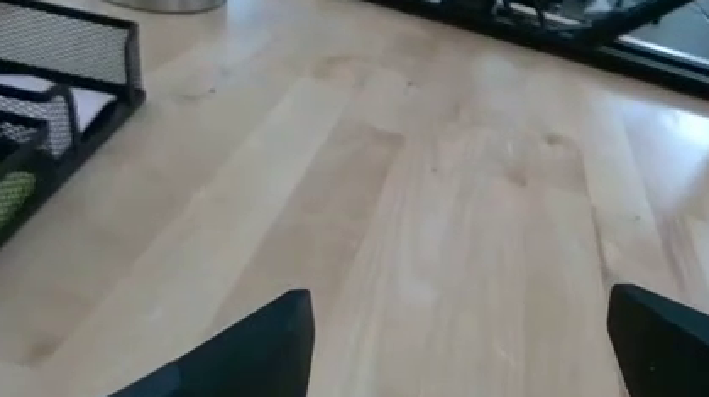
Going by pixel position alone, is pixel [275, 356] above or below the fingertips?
below

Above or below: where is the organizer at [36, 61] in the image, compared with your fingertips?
above

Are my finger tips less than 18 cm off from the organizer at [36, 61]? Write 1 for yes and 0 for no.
0

